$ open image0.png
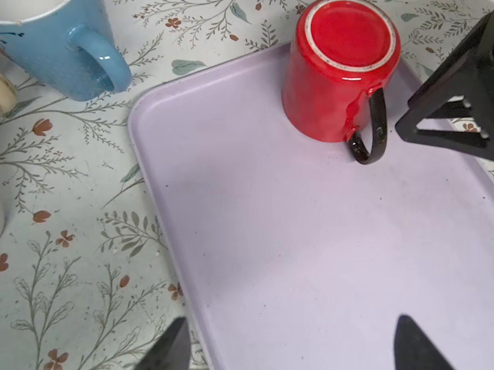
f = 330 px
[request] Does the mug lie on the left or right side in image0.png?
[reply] right
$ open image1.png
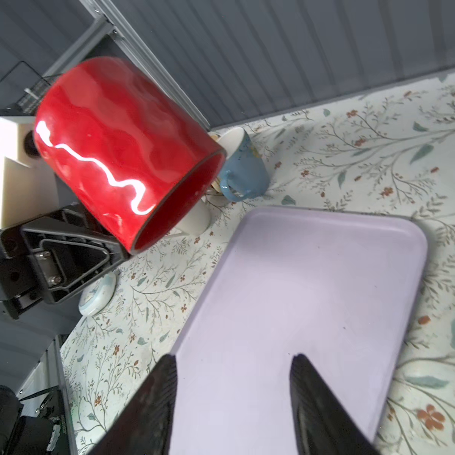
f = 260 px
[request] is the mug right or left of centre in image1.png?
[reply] left
